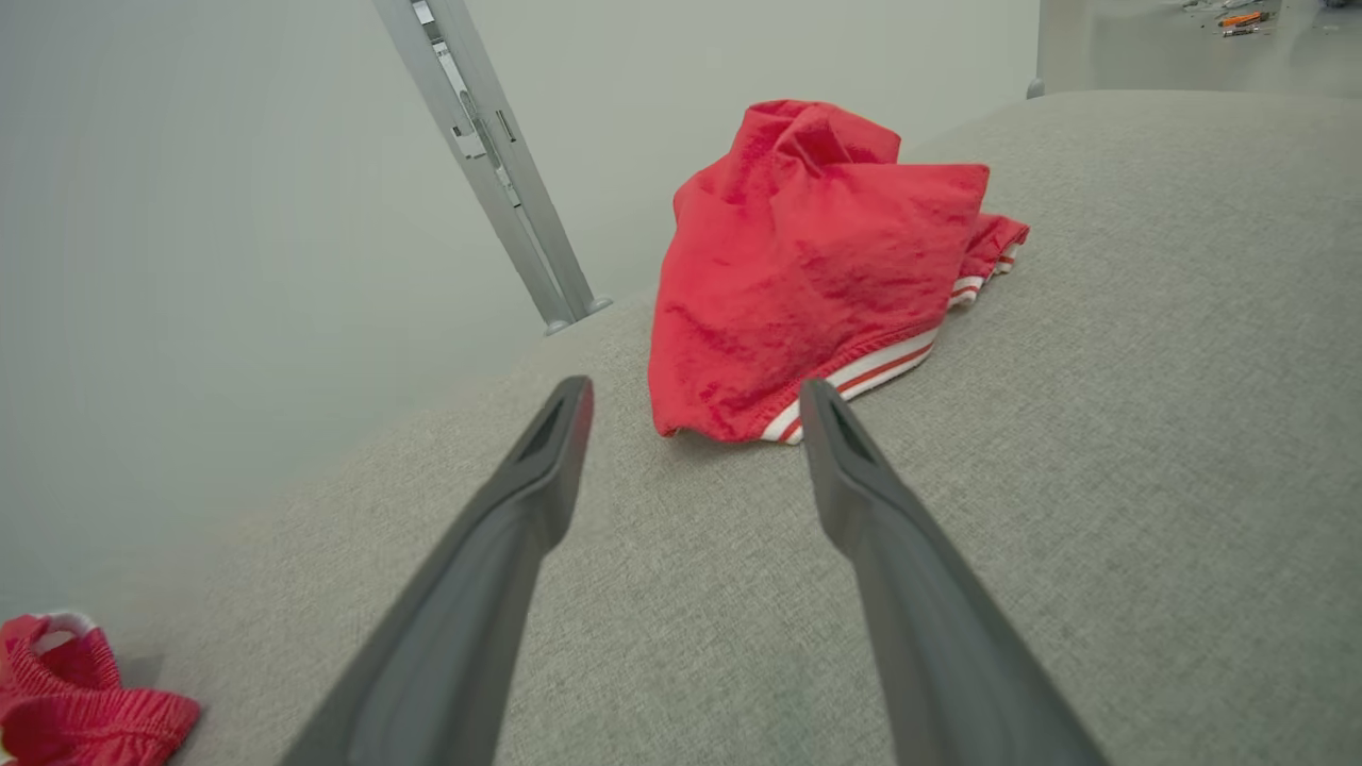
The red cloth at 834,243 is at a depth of 9in.
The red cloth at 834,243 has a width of 7in.
